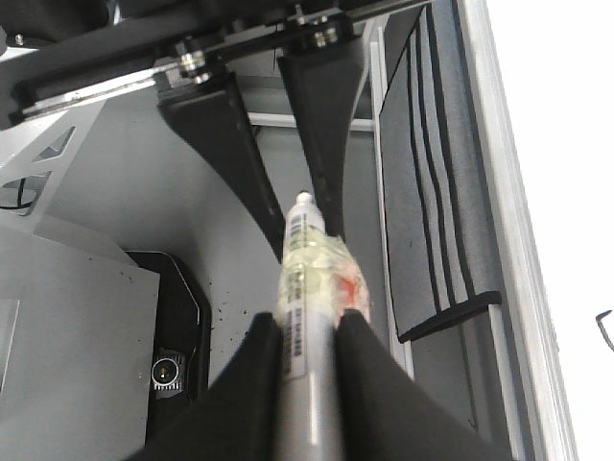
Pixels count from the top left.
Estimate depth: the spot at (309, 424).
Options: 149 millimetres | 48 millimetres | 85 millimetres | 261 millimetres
85 millimetres
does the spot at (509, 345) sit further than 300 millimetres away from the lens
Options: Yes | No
Yes
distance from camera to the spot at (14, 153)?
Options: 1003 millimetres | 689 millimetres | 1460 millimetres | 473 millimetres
473 millimetres
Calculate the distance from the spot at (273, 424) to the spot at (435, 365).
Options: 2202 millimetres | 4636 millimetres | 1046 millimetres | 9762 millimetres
1046 millimetres
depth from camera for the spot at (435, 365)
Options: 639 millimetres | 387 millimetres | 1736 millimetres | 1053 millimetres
1053 millimetres
